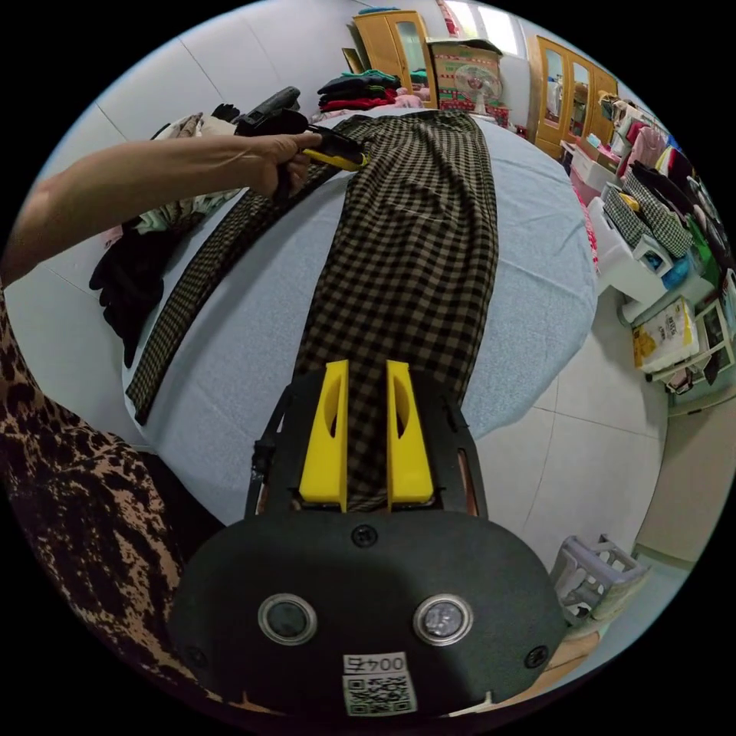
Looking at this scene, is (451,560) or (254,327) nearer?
(451,560)

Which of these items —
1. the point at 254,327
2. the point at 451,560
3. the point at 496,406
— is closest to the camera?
the point at 451,560

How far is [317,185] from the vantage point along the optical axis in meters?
0.367

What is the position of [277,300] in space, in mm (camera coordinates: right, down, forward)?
(-144, -115, 310)

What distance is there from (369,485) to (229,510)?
255mm

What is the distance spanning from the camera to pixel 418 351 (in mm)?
232

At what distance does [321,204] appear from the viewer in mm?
351

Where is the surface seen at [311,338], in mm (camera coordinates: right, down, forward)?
(-74, -46, 272)

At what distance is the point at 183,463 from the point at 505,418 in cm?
53.7

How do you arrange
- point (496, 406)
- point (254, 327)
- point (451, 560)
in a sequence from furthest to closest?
1. point (254, 327)
2. point (496, 406)
3. point (451, 560)

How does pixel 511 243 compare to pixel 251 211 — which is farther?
pixel 251 211

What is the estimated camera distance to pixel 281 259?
33.2cm

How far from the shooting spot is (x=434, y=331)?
0.233 meters

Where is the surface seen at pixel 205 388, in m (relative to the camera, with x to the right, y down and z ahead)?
(-0.284, 0.025, 0.312)

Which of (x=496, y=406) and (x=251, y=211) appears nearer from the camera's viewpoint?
(x=496, y=406)

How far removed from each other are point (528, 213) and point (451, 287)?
0.240 metres

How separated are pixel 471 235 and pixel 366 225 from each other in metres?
0.163

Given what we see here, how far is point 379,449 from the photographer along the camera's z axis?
22.4 cm

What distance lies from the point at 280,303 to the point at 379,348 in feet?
0.589

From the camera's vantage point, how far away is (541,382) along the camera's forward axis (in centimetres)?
20.2

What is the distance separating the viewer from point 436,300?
242 mm

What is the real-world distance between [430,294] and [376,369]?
0.370 ft

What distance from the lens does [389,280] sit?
0.868 ft
